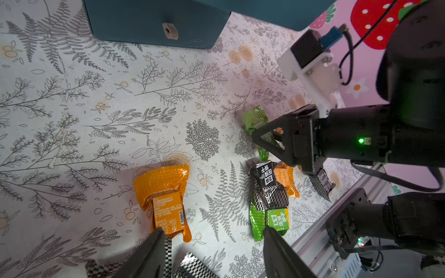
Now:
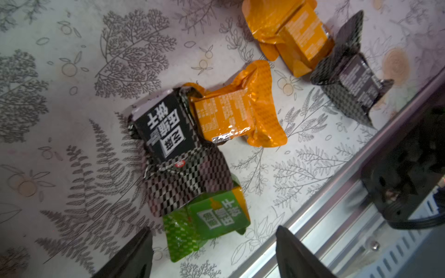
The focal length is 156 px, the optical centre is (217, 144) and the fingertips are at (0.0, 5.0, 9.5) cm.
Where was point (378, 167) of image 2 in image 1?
[333, 223]
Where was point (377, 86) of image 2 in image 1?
[330, 184]
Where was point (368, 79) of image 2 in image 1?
[326, 180]
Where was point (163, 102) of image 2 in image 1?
[267, 164]
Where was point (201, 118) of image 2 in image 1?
[275, 175]
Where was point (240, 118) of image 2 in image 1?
[285, 179]
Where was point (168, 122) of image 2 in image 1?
[268, 172]
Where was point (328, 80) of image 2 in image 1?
[313, 175]
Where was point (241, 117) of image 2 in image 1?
[286, 179]
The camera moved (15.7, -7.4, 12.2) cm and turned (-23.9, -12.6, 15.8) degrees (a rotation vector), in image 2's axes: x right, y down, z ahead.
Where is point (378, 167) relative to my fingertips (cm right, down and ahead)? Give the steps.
In image 1: (333, 223)
Lens distortion: small, but non-square pixels can throw off triangulation
Estimated depth ≈ 14.8 cm
Right of the camera ≈ 15.4 cm
Down from the camera ≈ 2.0 cm
From the fingertips = (right, down, depth) − fingertips = (15.4, 2.0, 14.8) − (0.0, 5.0, 9.5) = (15.4, -3.0, 5.3) cm
Between the fingers? no
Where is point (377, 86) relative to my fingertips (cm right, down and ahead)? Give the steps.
In image 1: (330, 184)
Lens distortion: small, but non-square pixels can throw off triangulation
Estimated depth ≈ 13.1 cm
Right of the camera ≈ 13.5 cm
Down from the camera ≈ -4.6 cm
From the fingertips = (right, down, depth) − fingertips = (13.5, -4.6, 13.1) − (0.0, 5.0, 9.5) = (13.5, -9.6, 3.6) cm
Between the fingers? no
